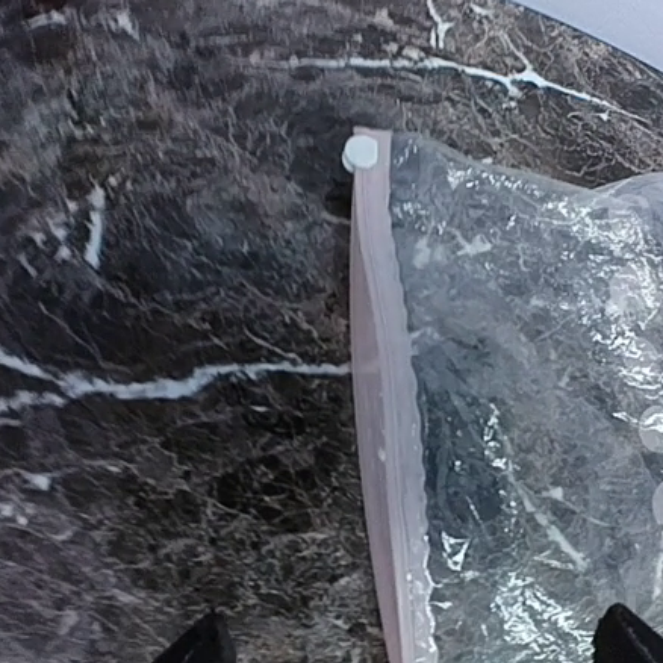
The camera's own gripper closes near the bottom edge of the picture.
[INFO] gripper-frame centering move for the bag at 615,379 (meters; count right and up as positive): 0.107, -0.025
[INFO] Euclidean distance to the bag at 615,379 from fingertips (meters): 0.204
